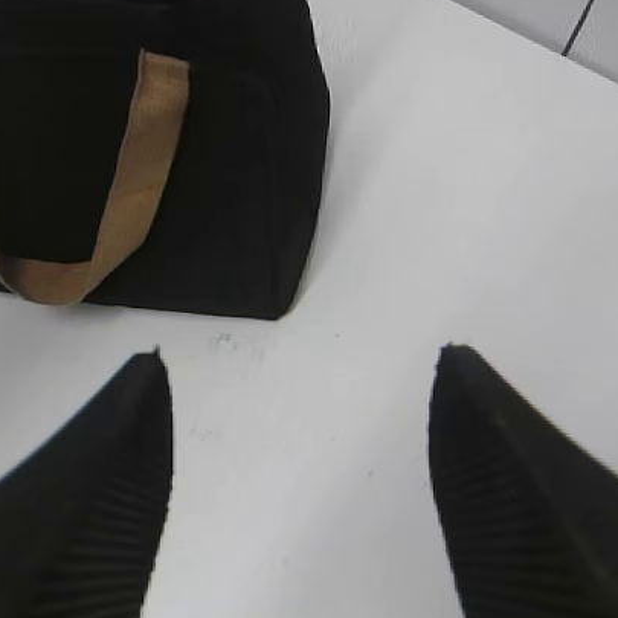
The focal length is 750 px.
**Does reaching the bag near x=60, y=133 mean moving the hand left or right? Tell me briefly.**
Left, that's it.

**Report the distance the bag near x=60, y=133 lies ahead of the fingertips along the gripper's heading. Tell me briefly.**
Still 25.7 centimetres.

